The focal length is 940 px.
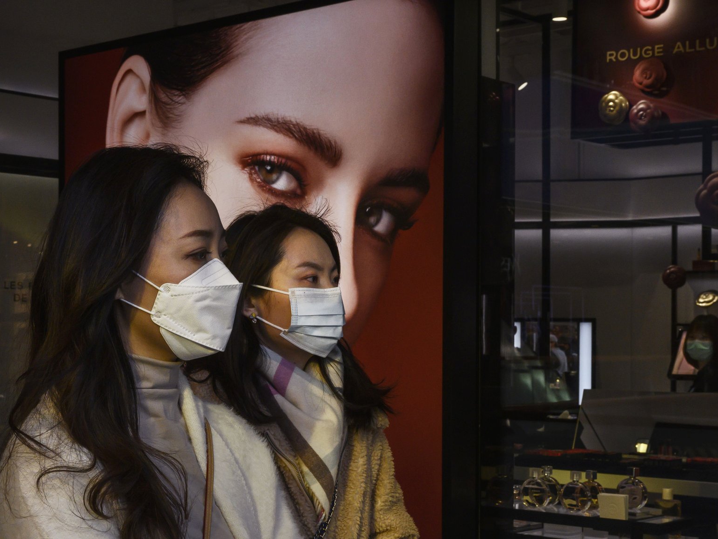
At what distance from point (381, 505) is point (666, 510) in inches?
34.5

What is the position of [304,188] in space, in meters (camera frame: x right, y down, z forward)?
(-0.21, -0.31, 3.61)

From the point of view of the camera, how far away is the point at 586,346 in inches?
118

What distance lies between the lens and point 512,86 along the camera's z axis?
126 inches

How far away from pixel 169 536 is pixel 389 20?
228cm

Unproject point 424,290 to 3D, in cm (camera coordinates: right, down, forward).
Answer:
(23, 7, 335)

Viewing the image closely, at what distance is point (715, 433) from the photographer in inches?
109

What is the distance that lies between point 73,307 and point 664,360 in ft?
6.01

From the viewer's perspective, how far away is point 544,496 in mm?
3121

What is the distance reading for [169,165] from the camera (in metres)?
1.93

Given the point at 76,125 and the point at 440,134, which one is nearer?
the point at 440,134

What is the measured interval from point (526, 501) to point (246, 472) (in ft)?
4.28

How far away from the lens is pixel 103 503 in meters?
1.61

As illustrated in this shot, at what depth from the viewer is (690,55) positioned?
286cm

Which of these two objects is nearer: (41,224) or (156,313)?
(156,313)

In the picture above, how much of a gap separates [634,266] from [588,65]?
0.67 m

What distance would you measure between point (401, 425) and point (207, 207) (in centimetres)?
165

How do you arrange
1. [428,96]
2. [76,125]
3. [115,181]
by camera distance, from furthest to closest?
[76,125]
[428,96]
[115,181]

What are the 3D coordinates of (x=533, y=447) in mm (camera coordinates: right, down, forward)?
(576, 586, 3135)

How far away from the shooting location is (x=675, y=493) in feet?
9.27

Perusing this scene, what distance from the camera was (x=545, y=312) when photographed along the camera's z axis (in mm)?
3107

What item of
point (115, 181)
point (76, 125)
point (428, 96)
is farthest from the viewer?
point (76, 125)

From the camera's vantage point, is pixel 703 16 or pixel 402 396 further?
pixel 402 396
